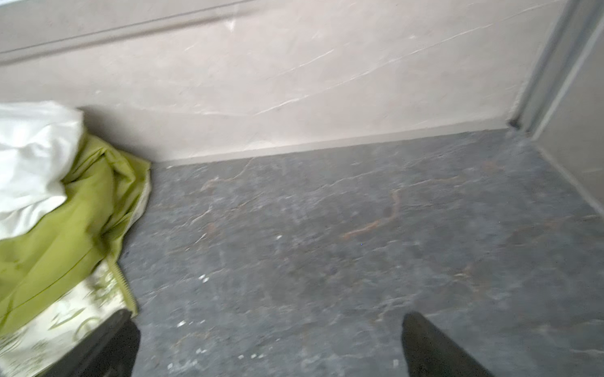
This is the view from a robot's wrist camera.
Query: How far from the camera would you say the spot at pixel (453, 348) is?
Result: Approximately 8.3 cm.
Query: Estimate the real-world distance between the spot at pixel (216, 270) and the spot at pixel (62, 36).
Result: Approximately 38.1 cm.
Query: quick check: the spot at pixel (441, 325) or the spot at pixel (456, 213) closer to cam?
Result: The spot at pixel (441, 325).
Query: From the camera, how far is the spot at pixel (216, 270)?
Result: Approximately 34.5 cm.
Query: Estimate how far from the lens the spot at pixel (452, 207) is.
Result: Approximately 37.8 cm.
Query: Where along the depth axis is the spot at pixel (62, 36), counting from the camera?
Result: Approximately 33.7 cm.
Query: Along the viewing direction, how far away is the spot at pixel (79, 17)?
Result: Approximately 32.3 cm.
